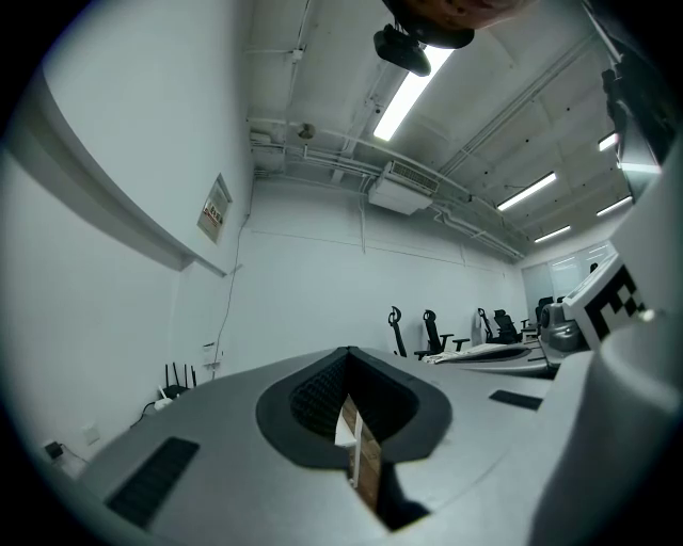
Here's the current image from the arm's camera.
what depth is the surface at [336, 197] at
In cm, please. 236 centimeters.
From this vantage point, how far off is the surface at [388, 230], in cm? 251 centimeters.
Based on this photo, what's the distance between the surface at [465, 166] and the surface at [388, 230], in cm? 181 centimeters.
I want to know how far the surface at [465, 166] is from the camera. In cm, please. 207 centimeters.
